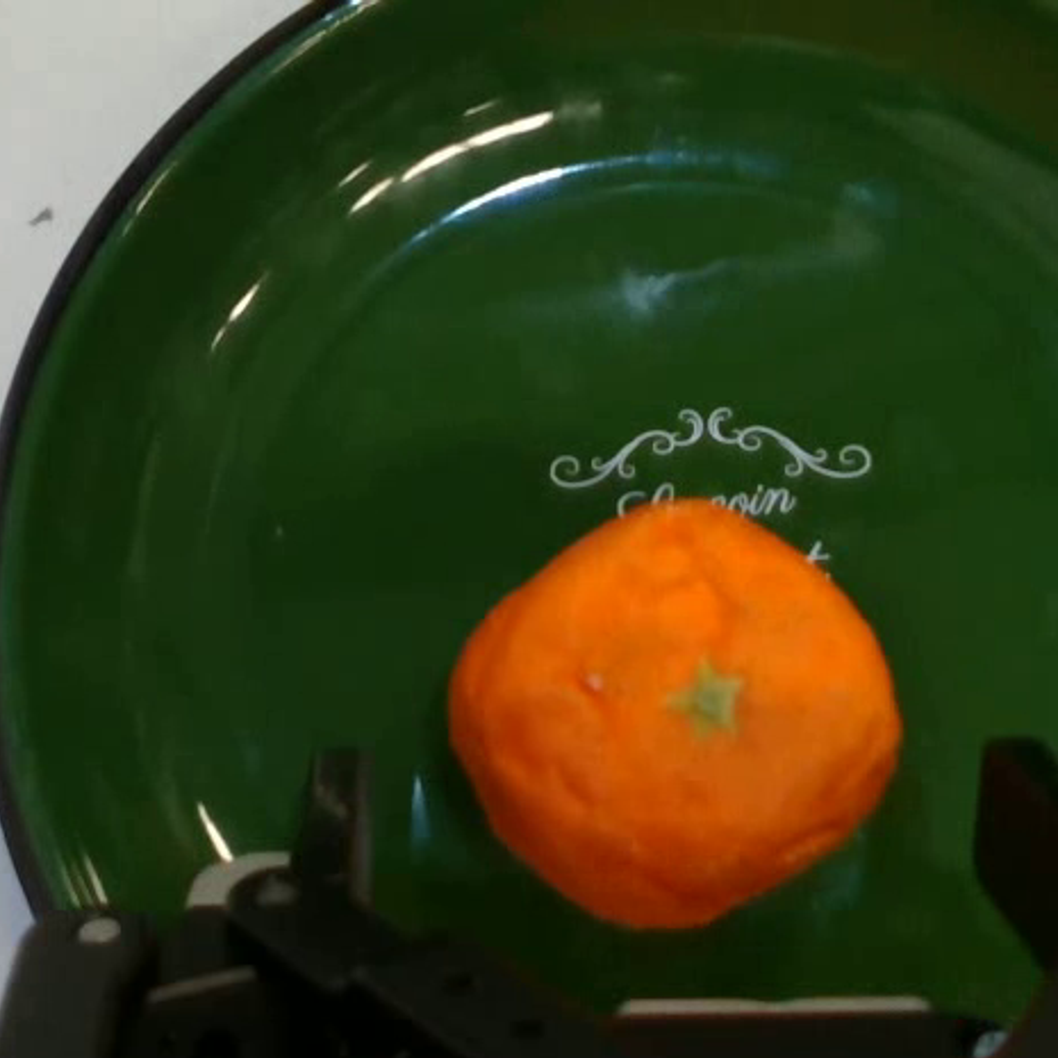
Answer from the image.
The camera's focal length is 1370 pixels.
**Question:** What's the range from the camera to the orange toy mandarin at (x=676, y=729)?
**Answer:** 18.5cm

**Question:** In this picture, how far from the camera is the green plate at (x=465, y=283)?
**Answer:** 25.0cm

**Question:** need width of the orange toy mandarin at (x=676, y=729)
**Answer:** 6.0cm

